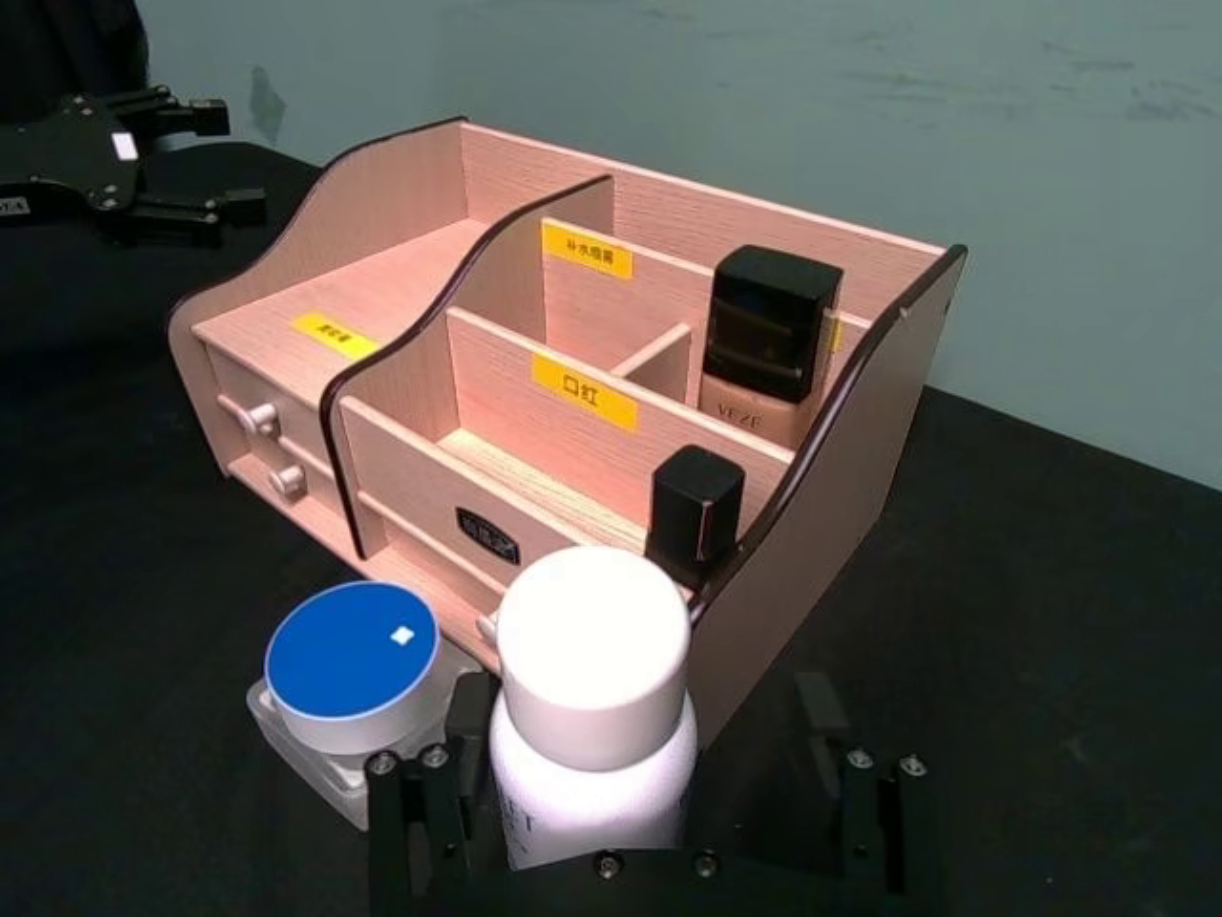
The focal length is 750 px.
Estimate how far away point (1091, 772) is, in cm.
26.2
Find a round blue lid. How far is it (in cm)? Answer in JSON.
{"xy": [354, 648], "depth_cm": 23.4}
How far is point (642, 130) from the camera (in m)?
0.513
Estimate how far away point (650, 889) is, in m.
0.101
